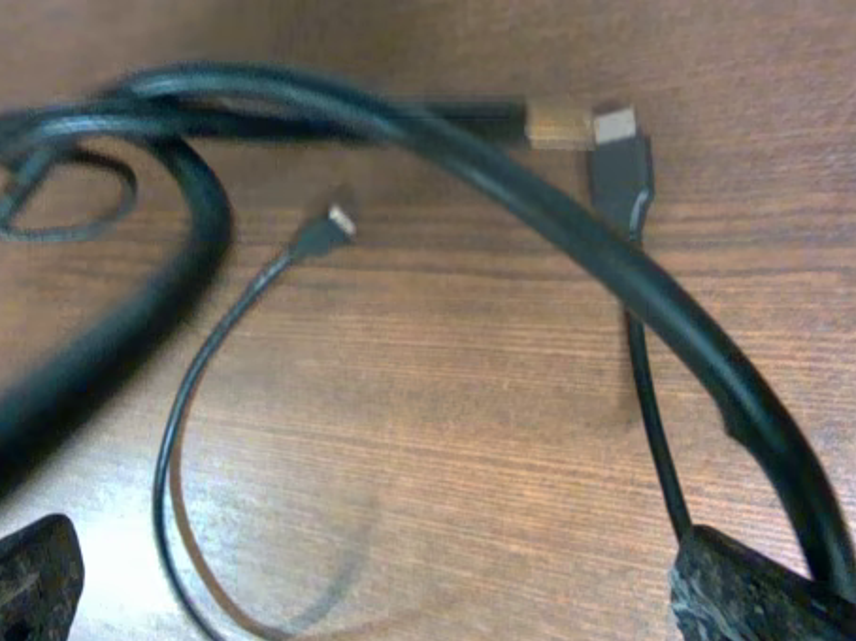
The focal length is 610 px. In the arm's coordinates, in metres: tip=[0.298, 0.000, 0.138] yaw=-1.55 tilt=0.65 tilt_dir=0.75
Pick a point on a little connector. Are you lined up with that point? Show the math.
Little connector: at (336, 219)
Going straight down, the gripper lands at: (564, 446)
Gap right in the image ≈ -0.100 m
Gap up in the image ≈ 0.094 m
Image right, in the arm's axes = (cos(yaw), sin(yaw)) = (cos(-1.55), sin(-1.55)) = (0.021, -1.000)
Image up, in the arm's axes = (-sin(yaw), cos(yaw)) = (1.000, 0.021)
Move = gap right × image right + gap up × image up = -0.100 × (0.021, -1.000) + 0.094 × (1.000, 0.021) = (0.092, 0.102) m
Goal = tip + move = (0.298, 0.000) + (0.092, 0.102) = (0.390, 0.102) m
Length of the move = √(0.092² + 0.102²) = 0.137 m
Lined up (within 0.02 m)? 0.137 ≥ 0.02, so no
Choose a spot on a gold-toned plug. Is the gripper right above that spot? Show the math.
Gold-toned plug: at (562, 121)
Going straight down, the gripper lands at: (564, 446)
Gap right in the image ≈ 0.000 m
Gap up in the image ≈ 0.121 m
Image right, in the arm's axes = (cos(yaw), sin(yaw)) = (cos(-1.55), sin(-1.55)) = (0.021, -1.000)
Image up, in the arm's axes = (-sin(yaw), cos(yaw)) = (1.000, 0.021)
Move = gap right × image right + gap up × image up = 0.000 × (0.021, -1.000) + 0.121 × (1.000, 0.021) = (0.121, 0.003) m
Goal = tip + move = (0.298, 0.000) + (0.121, 0.003) = (0.419, 0.003) m
Length of the move = √(0.121² + 0.003²) = 0.121 m
Lined up (within 0.02 m)? 0.121 ≥ 0.02, so no
